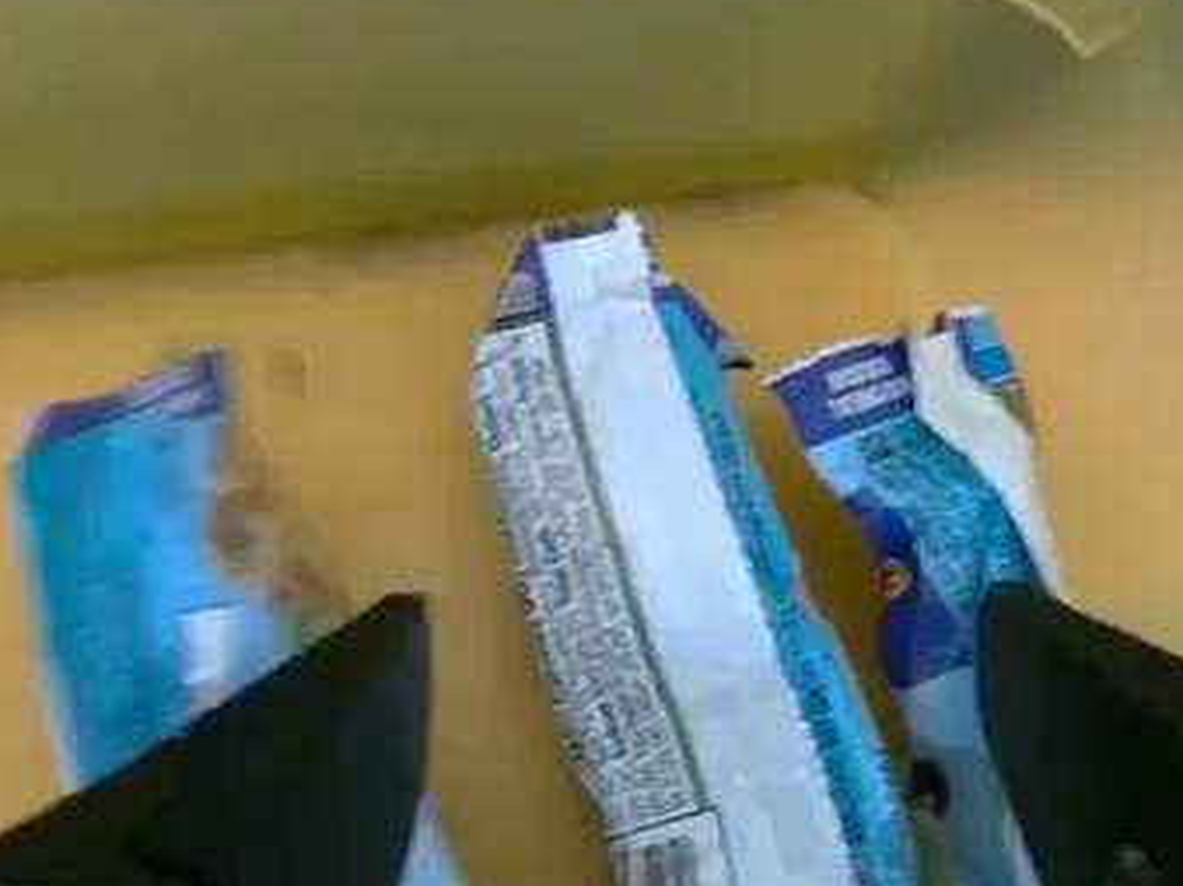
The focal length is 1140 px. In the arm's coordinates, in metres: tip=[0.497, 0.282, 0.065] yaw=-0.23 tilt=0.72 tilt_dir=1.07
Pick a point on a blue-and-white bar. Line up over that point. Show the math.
Blue-and-white bar: at (652, 625)
Going straight down, the gripper lands at: (612, 665)
Offset right in the image ≈ 0.004 m
Offset up in the image ≈ 0.005 m
Image right, in the arm's axes = (cos(yaw), sin(yaw)) = (cos(-0.23), sin(-0.23)) = (0.974, -0.228)
Image up, in the arm's axes = (-sin(yaw), cos(yaw)) = (0.228, 0.974)
Move = offset right * image right + offset up * image up = 0.004 * (0.974, -0.228) + 0.005 * (0.228, 0.974) = (0.005, 0.004) m
Goal = tip + move = (0.497, 0.282) + (0.005, 0.004) = (0.502, 0.286) m
Distance to move = sqrt(0.005^2 + 0.004^2) = 0.006 m
Lined up to begin with (within 0.02 m)? 0.006 < 0.02, so yes
